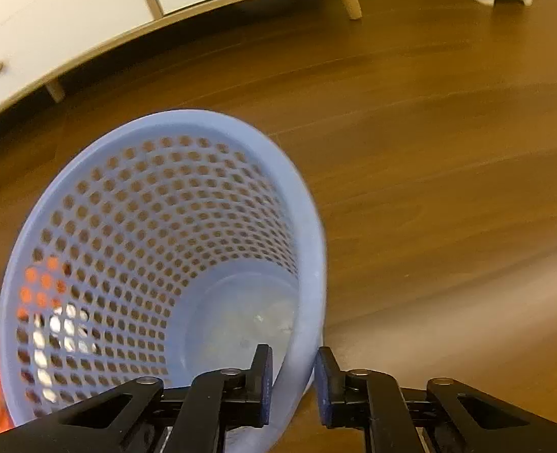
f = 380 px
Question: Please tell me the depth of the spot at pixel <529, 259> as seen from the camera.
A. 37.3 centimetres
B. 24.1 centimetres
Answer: A.

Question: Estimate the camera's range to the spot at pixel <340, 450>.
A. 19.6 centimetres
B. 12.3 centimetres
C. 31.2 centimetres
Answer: C.

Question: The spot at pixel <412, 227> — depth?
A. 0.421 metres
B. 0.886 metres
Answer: A.

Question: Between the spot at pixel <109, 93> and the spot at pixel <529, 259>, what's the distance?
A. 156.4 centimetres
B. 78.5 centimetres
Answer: B.

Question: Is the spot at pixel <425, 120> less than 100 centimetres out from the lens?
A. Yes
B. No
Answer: A.

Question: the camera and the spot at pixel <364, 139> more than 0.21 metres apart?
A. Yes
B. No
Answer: A.

